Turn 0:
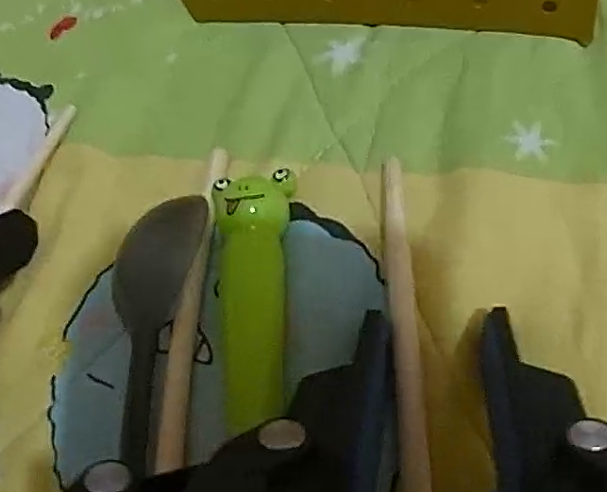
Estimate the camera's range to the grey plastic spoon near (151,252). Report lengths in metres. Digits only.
0.147
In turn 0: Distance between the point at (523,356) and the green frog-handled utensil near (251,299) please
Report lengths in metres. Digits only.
0.061
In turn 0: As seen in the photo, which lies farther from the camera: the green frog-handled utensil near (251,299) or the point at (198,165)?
point at (198,165)
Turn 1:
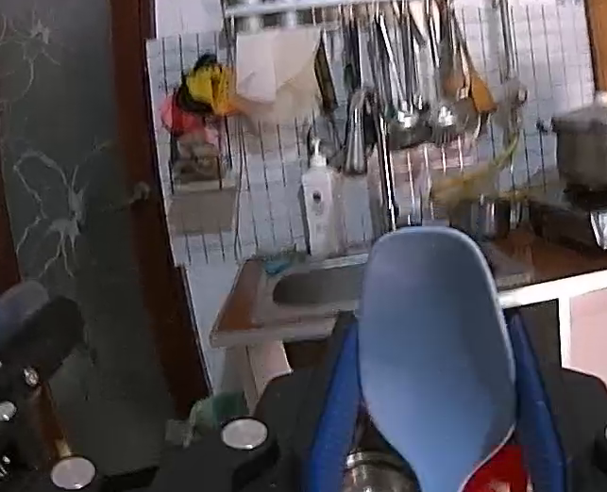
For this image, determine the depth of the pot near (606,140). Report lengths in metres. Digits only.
1.078
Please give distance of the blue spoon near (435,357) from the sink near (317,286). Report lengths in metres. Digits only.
1.051
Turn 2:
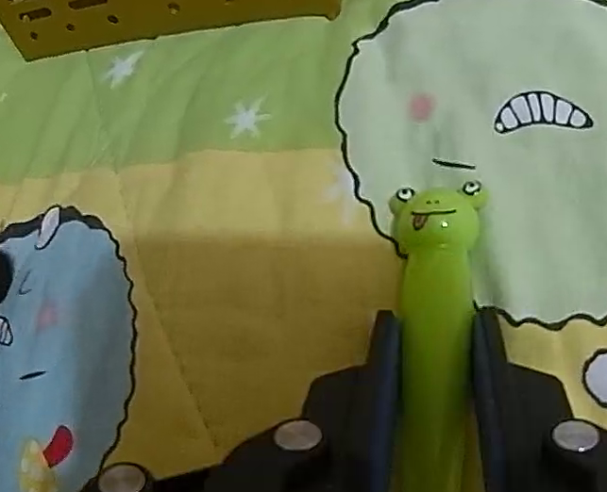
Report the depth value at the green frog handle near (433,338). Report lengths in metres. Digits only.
0.113
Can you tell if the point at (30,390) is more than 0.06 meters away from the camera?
yes
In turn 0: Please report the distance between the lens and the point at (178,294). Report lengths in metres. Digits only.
0.141
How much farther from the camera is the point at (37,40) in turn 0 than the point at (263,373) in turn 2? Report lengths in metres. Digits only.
0.102
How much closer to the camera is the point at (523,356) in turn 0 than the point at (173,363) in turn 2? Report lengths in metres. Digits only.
0.022
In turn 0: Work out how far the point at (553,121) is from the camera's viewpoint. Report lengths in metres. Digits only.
0.144
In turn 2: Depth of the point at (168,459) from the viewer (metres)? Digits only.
0.127
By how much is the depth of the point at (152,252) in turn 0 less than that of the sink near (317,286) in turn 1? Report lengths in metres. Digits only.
1.014
